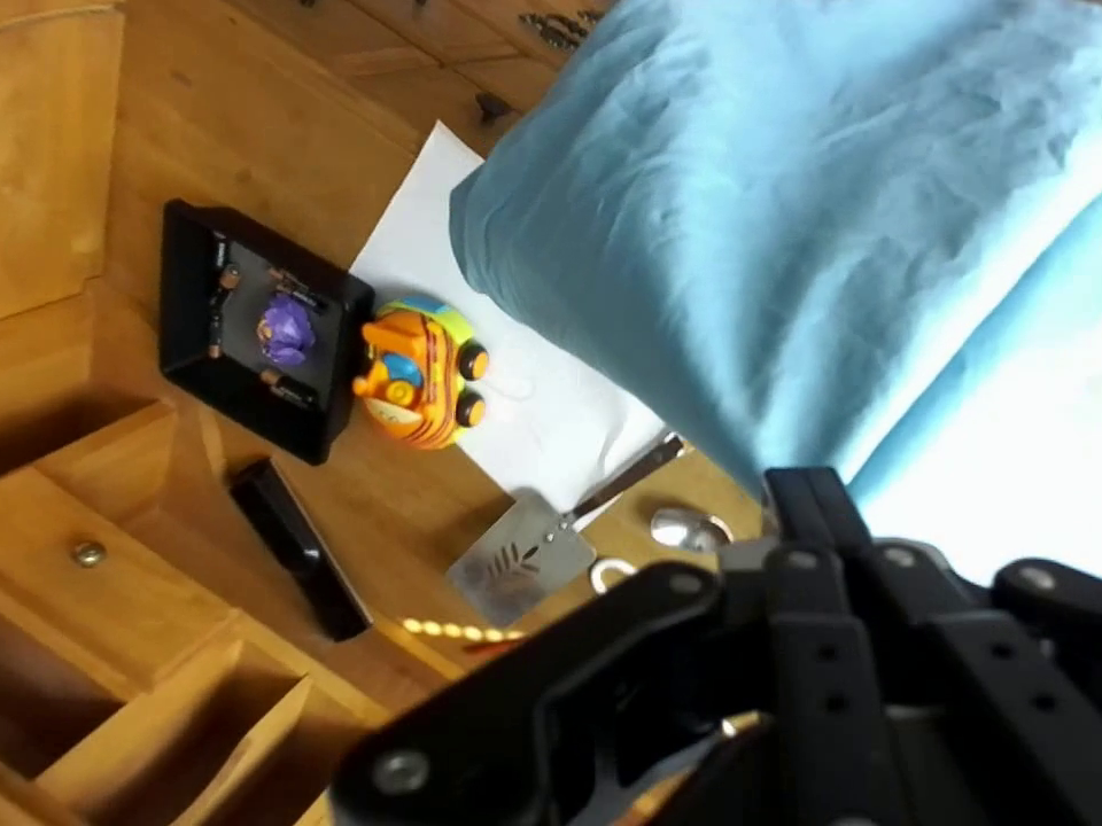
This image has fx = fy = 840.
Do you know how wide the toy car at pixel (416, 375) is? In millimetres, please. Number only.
84
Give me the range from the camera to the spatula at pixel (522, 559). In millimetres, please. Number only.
710
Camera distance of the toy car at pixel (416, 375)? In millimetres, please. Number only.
624
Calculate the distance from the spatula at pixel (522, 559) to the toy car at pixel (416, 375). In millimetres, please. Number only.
186
